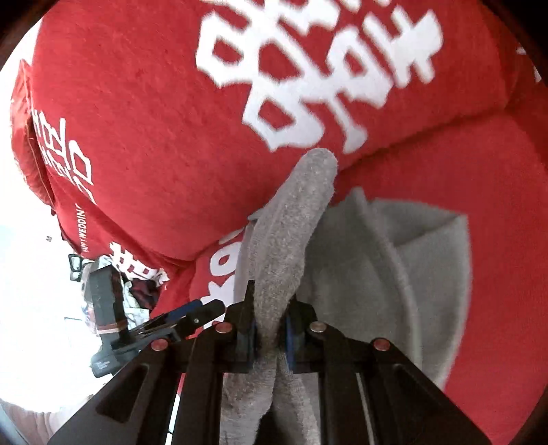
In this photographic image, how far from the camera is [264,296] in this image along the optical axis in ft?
0.31

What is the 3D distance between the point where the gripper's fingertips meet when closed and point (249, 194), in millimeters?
137

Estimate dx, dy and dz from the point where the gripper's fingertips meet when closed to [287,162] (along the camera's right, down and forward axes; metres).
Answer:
(0.017, -0.101, 0.061)

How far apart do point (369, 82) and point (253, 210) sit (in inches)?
7.88

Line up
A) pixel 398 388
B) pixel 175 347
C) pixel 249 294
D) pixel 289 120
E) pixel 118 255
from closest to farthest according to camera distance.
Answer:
pixel 398 388 < pixel 175 347 < pixel 249 294 < pixel 289 120 < pixel 118 255

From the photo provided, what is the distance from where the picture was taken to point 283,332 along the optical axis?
0.09m

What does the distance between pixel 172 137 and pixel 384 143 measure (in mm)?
206

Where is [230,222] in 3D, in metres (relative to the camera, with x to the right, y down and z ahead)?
(-0.056, -0.012, 0.307)

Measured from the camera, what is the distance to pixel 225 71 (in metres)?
0.12

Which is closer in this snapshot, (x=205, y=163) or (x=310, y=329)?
(x=310, y=329)

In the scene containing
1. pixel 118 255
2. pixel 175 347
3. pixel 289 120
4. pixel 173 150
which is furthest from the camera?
pixel 118 255

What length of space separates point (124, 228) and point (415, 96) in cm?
54.8

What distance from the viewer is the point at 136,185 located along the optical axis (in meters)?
0.26

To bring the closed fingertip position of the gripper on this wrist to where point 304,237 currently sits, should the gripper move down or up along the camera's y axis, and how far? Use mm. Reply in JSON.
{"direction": "up", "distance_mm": 33}

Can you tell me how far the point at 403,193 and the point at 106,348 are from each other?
30.4 centimetres

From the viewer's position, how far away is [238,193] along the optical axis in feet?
0.79

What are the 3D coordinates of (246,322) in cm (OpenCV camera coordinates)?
(-0.9, 3.9, 8.3)

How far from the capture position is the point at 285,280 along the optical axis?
94mm

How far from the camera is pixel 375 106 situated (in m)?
0.12

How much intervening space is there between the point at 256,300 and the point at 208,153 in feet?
0.51

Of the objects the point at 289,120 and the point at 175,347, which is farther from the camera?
the point at 289,120

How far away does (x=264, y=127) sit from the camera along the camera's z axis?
6.37 inches

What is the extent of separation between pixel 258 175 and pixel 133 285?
0.86 meters

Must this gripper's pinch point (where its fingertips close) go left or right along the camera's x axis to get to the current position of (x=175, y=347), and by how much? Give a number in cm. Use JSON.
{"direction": "left", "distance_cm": 3.9}

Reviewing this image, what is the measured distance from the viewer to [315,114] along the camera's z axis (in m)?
0.14

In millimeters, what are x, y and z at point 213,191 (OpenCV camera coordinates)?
(-66, -47, 244)

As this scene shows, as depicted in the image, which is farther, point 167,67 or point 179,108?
point 179,108
